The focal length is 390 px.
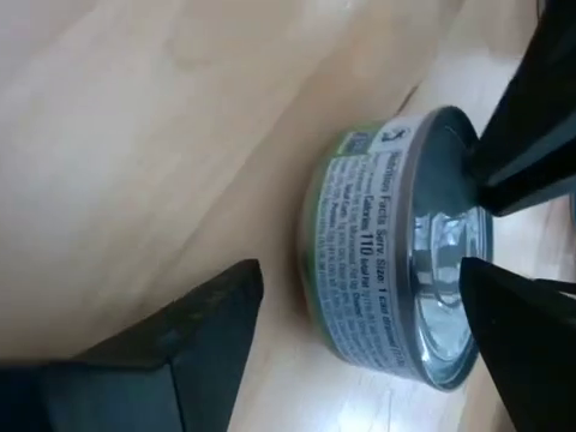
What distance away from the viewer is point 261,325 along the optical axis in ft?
0.352

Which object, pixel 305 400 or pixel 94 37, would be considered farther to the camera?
pixel 305 400

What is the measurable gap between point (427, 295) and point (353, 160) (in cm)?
4.1

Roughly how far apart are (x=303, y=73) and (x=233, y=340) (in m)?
0.074

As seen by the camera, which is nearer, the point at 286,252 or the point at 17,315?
the point at 17,315

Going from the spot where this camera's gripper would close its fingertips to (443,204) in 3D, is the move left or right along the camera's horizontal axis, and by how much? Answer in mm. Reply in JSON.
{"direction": "right", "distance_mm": 26}

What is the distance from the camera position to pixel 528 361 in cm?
7.3

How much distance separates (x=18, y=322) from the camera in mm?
69

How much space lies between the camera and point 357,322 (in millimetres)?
101

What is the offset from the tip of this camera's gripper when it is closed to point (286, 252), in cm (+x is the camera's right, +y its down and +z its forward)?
(-1.9, -0.8, 0.4)

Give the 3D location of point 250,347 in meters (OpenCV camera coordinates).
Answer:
(-0.009, 0.033, 0.100)

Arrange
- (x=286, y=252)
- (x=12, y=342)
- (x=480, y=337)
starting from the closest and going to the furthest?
(x=12, y=342) < (x=480, y=337) < (x=286, y=252)

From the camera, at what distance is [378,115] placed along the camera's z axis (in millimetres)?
139

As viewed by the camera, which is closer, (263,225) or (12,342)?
(12,342)

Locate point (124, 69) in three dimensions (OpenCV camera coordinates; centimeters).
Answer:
(-3.1, -2.8, 7.8)

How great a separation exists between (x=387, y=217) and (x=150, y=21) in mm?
67

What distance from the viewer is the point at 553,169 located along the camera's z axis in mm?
123

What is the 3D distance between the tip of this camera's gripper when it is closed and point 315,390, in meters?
0.043

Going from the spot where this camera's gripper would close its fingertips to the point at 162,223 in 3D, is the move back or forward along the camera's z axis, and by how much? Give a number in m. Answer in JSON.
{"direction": "back", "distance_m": 0.022}

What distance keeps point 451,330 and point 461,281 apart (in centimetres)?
1.8

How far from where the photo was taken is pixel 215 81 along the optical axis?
0.092 meters

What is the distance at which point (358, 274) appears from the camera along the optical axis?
97 millimetres

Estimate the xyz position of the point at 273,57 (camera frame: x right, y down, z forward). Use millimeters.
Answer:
(-4, -42, 103)

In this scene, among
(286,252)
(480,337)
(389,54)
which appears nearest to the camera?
(480,337)

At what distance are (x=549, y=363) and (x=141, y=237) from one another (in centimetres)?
8.2

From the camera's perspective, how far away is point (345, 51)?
123 mm

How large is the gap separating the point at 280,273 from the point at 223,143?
3.9cm
